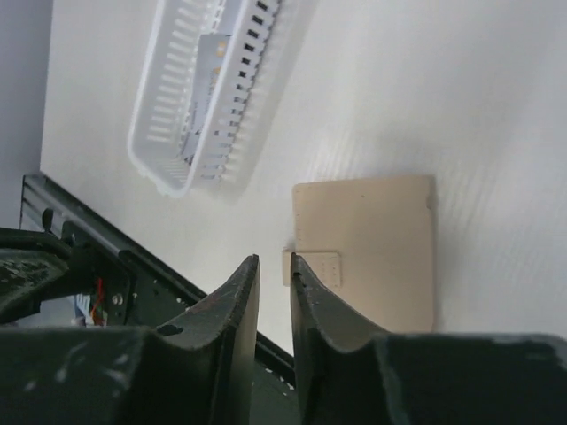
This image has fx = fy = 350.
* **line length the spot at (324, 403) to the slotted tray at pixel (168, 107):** 326 millimeters.
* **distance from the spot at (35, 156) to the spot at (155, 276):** 452 millimeters.
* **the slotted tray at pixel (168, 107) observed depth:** 332 millimeters.
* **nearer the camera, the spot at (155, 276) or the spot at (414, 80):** The spot at (414, 80).
